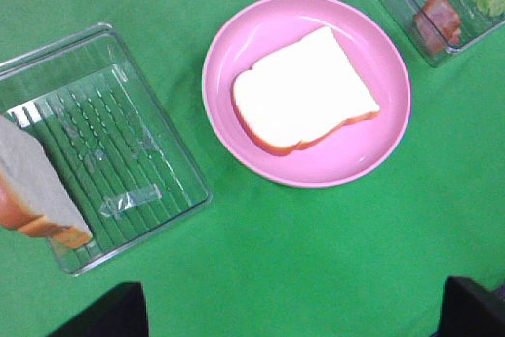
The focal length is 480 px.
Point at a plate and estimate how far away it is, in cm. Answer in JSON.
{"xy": [276, 21], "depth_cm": 51.3}
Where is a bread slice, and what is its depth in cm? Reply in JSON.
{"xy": [304, 91], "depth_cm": 48.5}
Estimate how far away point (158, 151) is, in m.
0.469
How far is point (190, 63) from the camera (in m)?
0.500
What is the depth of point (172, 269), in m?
0.444
